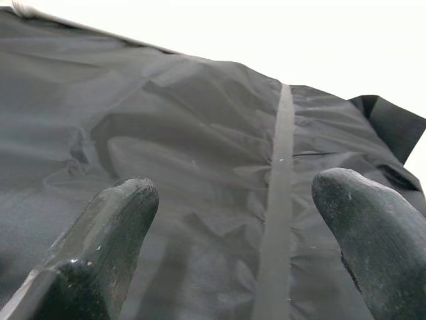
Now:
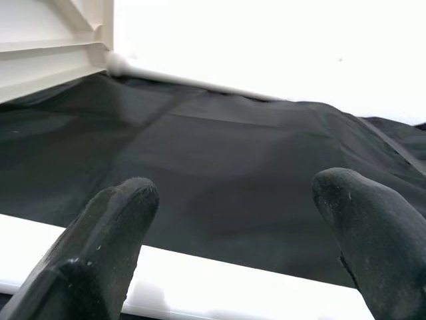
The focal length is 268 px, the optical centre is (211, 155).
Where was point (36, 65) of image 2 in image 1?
out of view
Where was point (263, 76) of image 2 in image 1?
[189, 29]
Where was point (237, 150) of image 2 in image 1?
[28, 79]
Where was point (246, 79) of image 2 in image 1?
[171, 31]
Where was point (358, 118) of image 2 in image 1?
[282, 84]
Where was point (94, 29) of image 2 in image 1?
out of view
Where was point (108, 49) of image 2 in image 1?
out of view
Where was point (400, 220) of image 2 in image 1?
on the gripper
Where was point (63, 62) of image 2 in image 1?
out of view
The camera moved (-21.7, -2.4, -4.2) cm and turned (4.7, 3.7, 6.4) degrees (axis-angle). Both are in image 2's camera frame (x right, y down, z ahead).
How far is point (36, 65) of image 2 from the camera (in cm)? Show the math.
Match in image 1: out of view, so can't triangulate
Depth ~ 36.6 cm
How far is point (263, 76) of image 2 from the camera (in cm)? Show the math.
Match in image 1: (189, 29)
Lens distortion: small
With the camera's turn undone = (189, 29) rotated by (-4.7, -3.7, -6.4) degrees = (160, 58)
Parallax in x = 160 - 263 = -103 px
Pixels from centre = 160 - 211 = -51 px
Depth = (focal length * move right - pixels from centre * move ahead) / parallax = (268 * (-21.7) - (-51) * (-4.2)) / (-103) = (-5815.6 - 214.2) / (-103) = -6029.8 / (-103) = 58.5 cm
